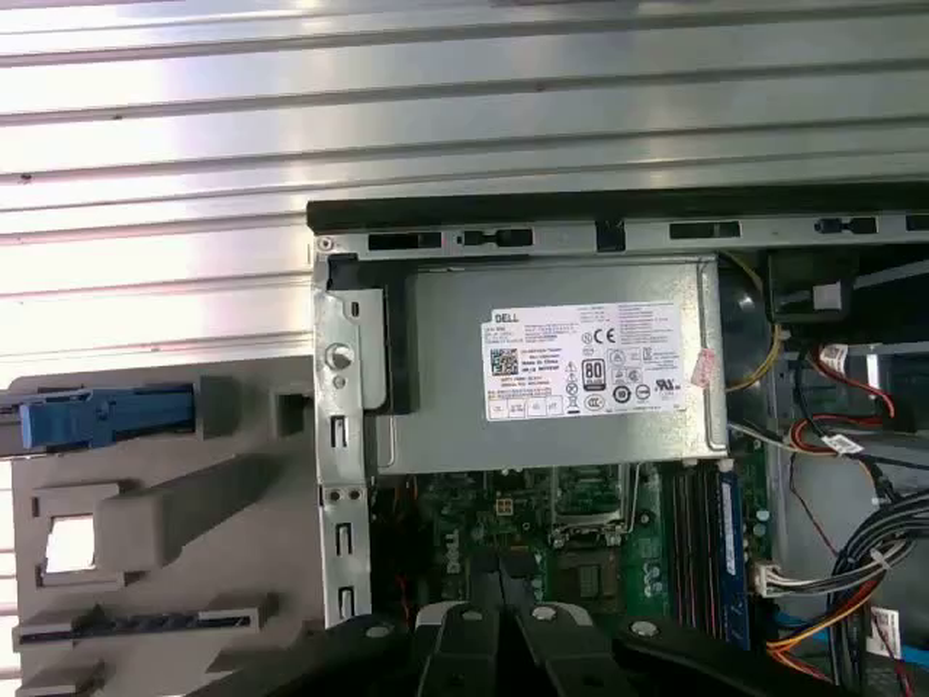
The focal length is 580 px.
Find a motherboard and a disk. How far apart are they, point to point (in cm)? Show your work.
Motherboard: pixel (582, 530), depth ≈ 35.2 cm
Disk: pixel (105, 416), depth ≈ 24.7 cm
Offset across the image ≈ 24.3 cm
Depth offset = 35.2 - 24.7 = 10.5 cm
Straight-line distance = √(offset across the image² + depth offset²) = √(24.3² + 10.5²) = 26.5 cm
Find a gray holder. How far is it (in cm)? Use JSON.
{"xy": [176, 546], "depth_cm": 23.8}
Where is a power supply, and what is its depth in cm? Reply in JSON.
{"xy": [443, 385], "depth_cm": 21.9}
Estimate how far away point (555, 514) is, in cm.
35.2
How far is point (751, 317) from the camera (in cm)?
37.3
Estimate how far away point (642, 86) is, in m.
0.389
